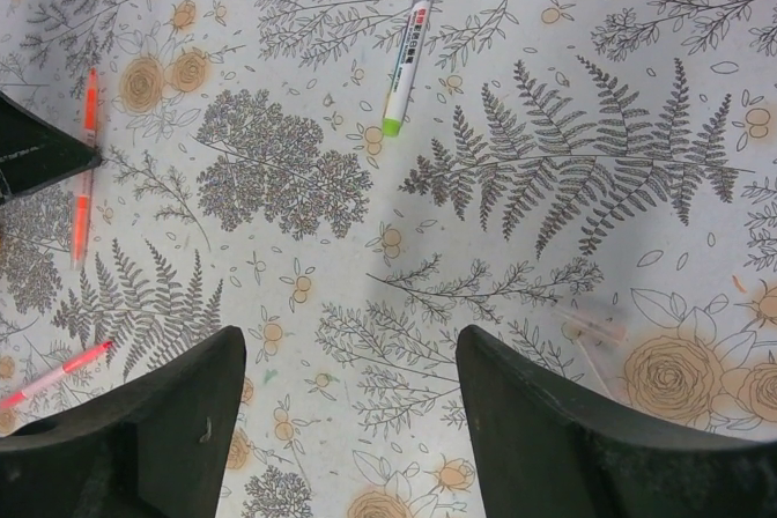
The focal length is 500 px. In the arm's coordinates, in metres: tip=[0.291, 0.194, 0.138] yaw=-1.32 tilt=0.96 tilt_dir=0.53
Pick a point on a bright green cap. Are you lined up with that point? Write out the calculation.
Bright green cap: at (390, 125)
Spot straight below the gripper: (441, 314)
Error right in the image ≈ -0.026 m
Error up in the image ≈ 0.105 m
Image right, in the arm's axes = (cos(yaw), sin(yaw)) = (cos(-1.32), sin(-1.32)) = (0.248, -0.969)
Image up, in the arm's axes = (-sin(yaw), cos(yaw)) = (0.969, 0.248)
Move = error right × image right + error up × image up = -0.026 × (0.248, -0.969) + 0.105 × (0.969, 0.248) = (0.095, 0.051) m
Target = tip + move = (0.291, 0.194) + (0.095, 0.051) = (0.386, 0.245) m
Length of the move = √(0.095² + 0.051²) = 0.108 m
Lined up (within 0.02 m)? 0.108 ≥ 0.02, so no
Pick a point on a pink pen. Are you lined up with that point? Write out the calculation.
Pink pen: at (94, 353)
Spot straight below the gripper: (441, 314)
Error right in the image ≈ -0.253 m
Error up in the image ≈ -0.031 m
Image right, in the arm's axes = (cos(yaw), sin(yaw)) = (cos(-1.32), sin(-1.32)) = (0.248, -0.969)
Image up, in the arm's axes = (-sin(yaw), cos(yaw)) = (0.969, 0.248)
Move = error right × image right + error up × image up = -0.253 × (0.248, -0.969) + (-0.031) × (0.969, 0.248) = (-0.093, 0.237) m
Target = tip + move = (0.291, 0.194) + (-0.093, 0.237) = (0.198, 0.431) m
Length of the move = √((-0.093)² + 0.237²) = 0.255 m
Lined up (within 0.02 m)? 0.255 ≥ 0.02, so no
